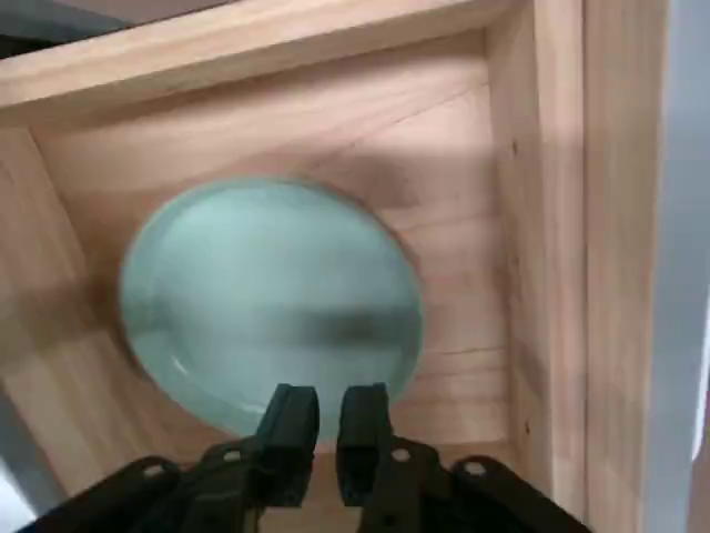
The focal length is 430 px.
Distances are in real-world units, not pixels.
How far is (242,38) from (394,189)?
0.112 m

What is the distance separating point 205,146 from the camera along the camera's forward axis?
23.2cm

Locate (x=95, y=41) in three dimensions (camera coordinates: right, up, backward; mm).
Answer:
(-90, 79, -146)

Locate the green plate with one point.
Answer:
[267, 289]

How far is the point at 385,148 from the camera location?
224 millimetres

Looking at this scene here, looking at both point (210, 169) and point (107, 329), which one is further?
point (107, 329)

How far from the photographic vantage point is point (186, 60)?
0.147 m

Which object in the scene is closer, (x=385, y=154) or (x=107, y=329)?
(x=385, y=154)

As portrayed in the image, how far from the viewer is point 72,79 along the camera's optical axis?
15.2 centimetres

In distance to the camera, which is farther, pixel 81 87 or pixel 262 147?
pixel 262 147

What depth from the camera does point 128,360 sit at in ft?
0.907

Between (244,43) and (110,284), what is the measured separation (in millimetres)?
192

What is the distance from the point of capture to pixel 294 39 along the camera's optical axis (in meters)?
0.143

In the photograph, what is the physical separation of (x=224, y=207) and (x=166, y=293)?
0.069 metres

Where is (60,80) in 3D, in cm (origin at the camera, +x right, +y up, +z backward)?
(-10.7, 6.9, -15.3)

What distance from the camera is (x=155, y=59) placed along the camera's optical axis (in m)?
0.147

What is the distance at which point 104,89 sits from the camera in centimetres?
16.4

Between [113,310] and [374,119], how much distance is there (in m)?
0.201
